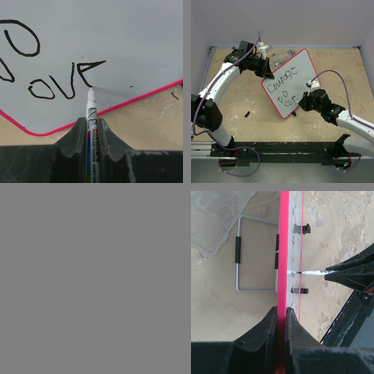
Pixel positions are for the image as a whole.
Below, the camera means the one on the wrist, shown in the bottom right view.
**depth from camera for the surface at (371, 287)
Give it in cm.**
29.2 cm

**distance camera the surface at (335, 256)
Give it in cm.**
47.5 cm

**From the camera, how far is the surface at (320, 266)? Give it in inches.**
17.7 in

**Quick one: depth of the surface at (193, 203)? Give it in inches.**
11.5 in

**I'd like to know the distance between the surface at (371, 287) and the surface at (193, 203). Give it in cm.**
35.1 cm

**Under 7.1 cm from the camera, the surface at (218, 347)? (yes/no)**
Yes

